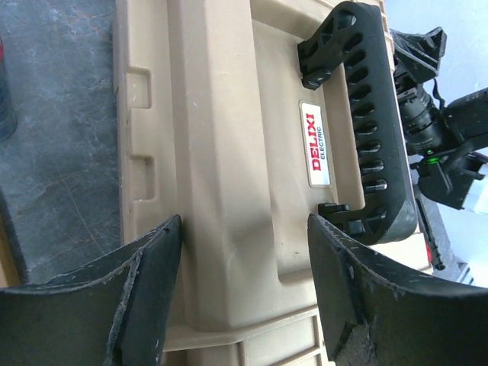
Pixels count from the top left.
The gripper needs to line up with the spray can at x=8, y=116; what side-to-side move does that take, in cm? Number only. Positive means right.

-18.9

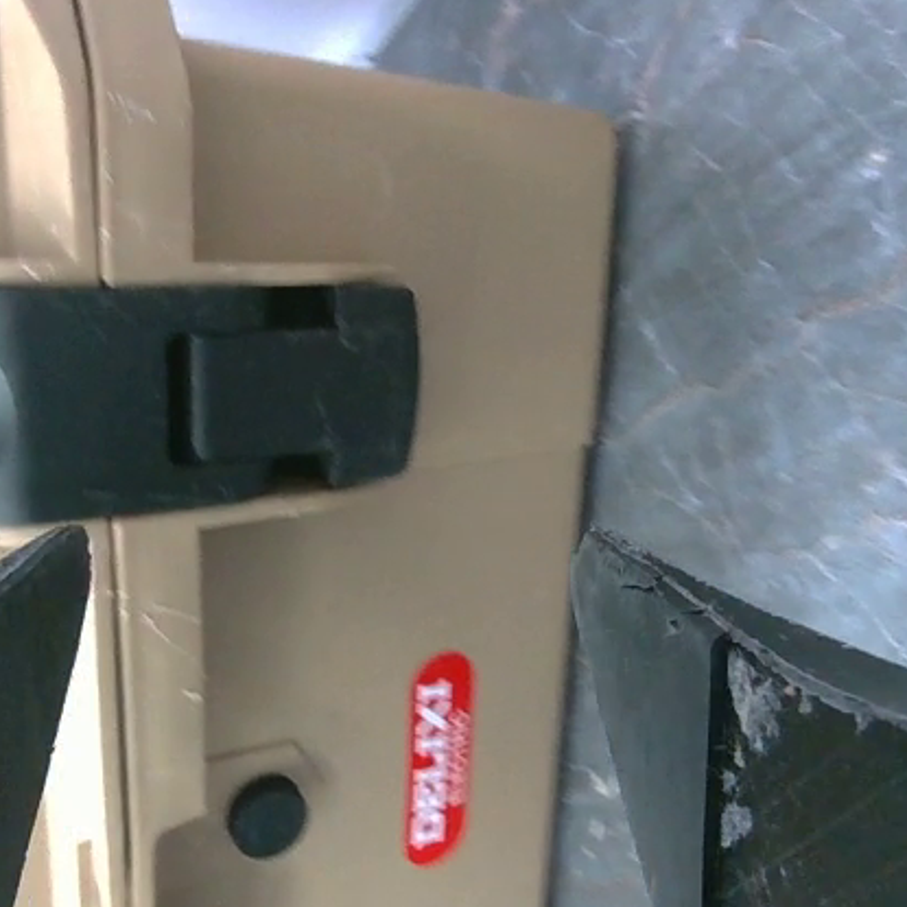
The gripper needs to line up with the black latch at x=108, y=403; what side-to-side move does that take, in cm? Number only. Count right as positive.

-4.6

